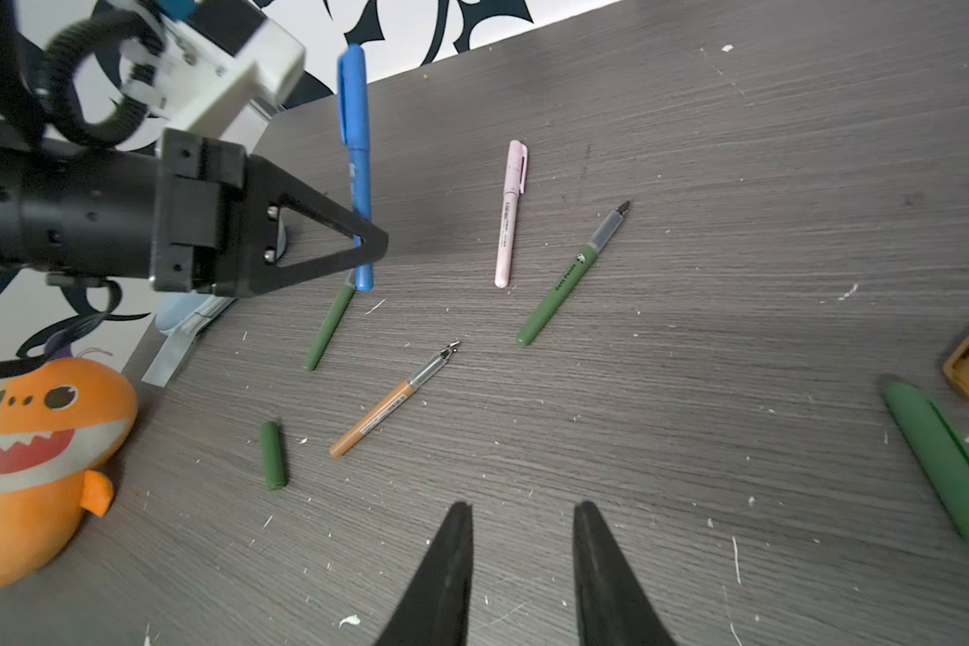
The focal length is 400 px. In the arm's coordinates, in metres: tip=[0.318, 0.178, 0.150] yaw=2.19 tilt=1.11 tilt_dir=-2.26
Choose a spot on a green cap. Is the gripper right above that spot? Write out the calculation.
Green cap: pixel (946, 466)
Where the gripper would land: (658, 548)
Error right in the picture: about 0.119 m
Error up in the picture: about 0.024 m
Picture right, in the arm's axes = (cos(yaw), sin(yaw)) = (cos(2.19), sin(2.19)) = (-0.580, 0.814)
Picture up, in the arm's axes = (-sin(yaw), cos(yaw)) = (-0.814, -0.580)
Move = error right * picture right + error up * picture up = 0.119 * (-0.580, 0.814) + 0.024 * (-0.814, -0.580) = (-0.089, 0.083) m
Target = tip + move = (0.318, 0.178) + (-0.089, 0.083) = (0.229, 0.261) m
Length of the move = sqrt((-0.089)^2 + 0.083^2) = 0.122 m
Lined up (within 0.02 m)? 0.122 >= 0.02, so no
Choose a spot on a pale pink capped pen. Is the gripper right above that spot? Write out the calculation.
Pale pink capped pen: pixel (511, 212)
Where the gripper would land: (658, 548)
Error right in the picture: about -0.079 m
Error up in the picture: about 0.223 m
Picture right, in the arm's axes = (cos(yaw), sin(yaw)) = (cos(2.19), sin(2.19)) = (-0.580, 0.814)
Picture up, in the arm's axes = (-sin(yaw), cos(yaw)) = (-0.814, -0.580)
Move = error right * picture right + error up * picture up = -0.079 * (-0.580, 0.814) + 0.223 * (-0.814, -0.580) = (-0.136, -0.194) m
Target = tip + move = (0.318, 0.178) + (-0.136, -0.194) = (0.182, -0.016) m
Length of the move = sqrt((-0.136)^2 + (-0.194)^2) = 0.237 m
Lined up (within 0.02 m)? 0.237 >= 0.02, so no
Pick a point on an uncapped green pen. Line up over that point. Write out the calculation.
Uncapped green pen: pixel (566, 276)
Where the gripper would land: (658, 548)
Error right in the picture: about -0.035 m
Error up in the picture: about 0.153 m
Picture right, in the arm's axes = (cos(yaw), sin(yaw)) = (cos(2.19), sin(2.19)) = (-0.580, 0.814)
Picture up, in the arm's axes = (-sin(yaw), cos(yaw)) = (-0.814, -0.580)
Move = error right * picture right + error up * picture up = -0.035 * (-0.580, 0.814) + 0.153 * (-0.814, -0.580) = (-0.104, -0.117) m
Target = tip + move = (0.318, 0.178) + (-0.104, -0.117) = (0.214, 0.061) m
Length of the move = sqrt((-0.104)^2 + (-0.117)^2) = 0.157 m
Already lined up (within 0.02 m)? 0.157 >= 0.02, so no
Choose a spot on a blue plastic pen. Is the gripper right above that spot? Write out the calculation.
Blue plastic pen: pixel (355, 131)
Where the gripper would land: (658, 548)
Error right in the picture: about -0.112 m
Error up in the picture: about 0.191 m
Picture right, in the arm's axes = (cos(yaw), sin(yaw)) = (cos(2.19), sin(2.19)) = (-0.580, 0.814)
Picture up, in the arm's axes = (-sin(yaw), cos(yaw)) = (-0.814, -0.580)
Move = error right * picture right + error up * picture up = -0.112 * (-0.580, 0.814) + 0.191 * (-0.814, -0.580) = (-0.091, -0.202) m
Target = tip + move = (0.318, 0.178) + (-0.091, -0.202) = (0.227, -0.024) m
Length of the move = sqrt((-0.091)^2 + (-0.202)^2) = 0.222 m
Lined up (within 0.02 m)? 0.222 >= 0.02, so no
